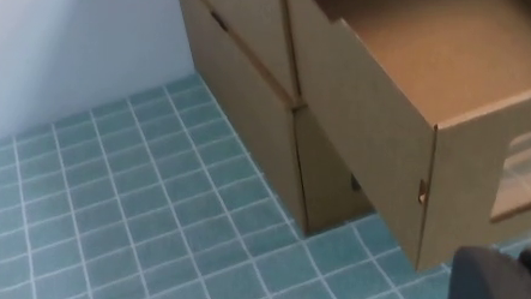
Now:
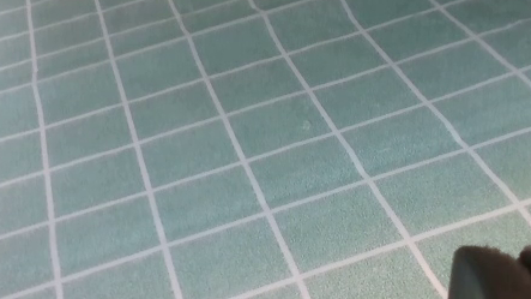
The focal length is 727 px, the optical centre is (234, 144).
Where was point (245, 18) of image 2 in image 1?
[240, 263]
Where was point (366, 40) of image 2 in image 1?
[323, 285]
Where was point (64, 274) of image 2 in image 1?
out of view
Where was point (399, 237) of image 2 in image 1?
out of view
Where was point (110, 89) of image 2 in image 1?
out of view
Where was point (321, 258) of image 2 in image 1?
out of view
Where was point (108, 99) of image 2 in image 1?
out of view
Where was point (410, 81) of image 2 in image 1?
out of view
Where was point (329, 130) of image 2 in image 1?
out of view
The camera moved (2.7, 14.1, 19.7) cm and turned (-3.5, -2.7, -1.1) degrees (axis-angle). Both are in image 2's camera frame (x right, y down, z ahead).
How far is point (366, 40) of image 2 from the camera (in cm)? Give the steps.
Same point in image 1: (323, 285)
Lens distortion: small
Corrected for the turn = (323, 285) rotated by (3.5, 2.7, 1.1) degrees = (355, 242)
Parallax in y = 242 − 40 = 202 px
Pixels from centre = 242 − 144 = 98 px
Depth = (focal length × move down − pixels from centre × move ahead) ÷ parallax = (727 × 14.1 − 98 × 19.7) ÷ 202 = (10250.7 − 1930.6) ÷ 202 = 8320.1 ÷ 202 = 41.2 cm
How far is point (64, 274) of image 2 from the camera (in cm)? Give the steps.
Same point in image 1: out of view, so can't triangulate
Depth by eye ≈ 31.2 cm
